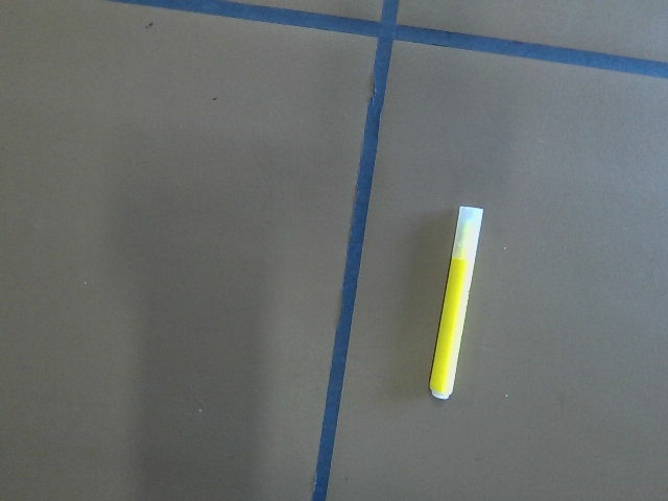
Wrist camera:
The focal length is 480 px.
| spatial distance the point at (x=366, y=109) to the point at (x=414, y=332) (inches) | 6.3 |
| range the point at (x=421, y=186) to the point at (x=224, y=268) (inches) | 5.8 |
| the point at (x=421, y=186) depth (from camera) (inches) | 13.1 |
| the point at (x=297, y=85) to the point at (x=387, y=86) dist (inches) | 2.4 |
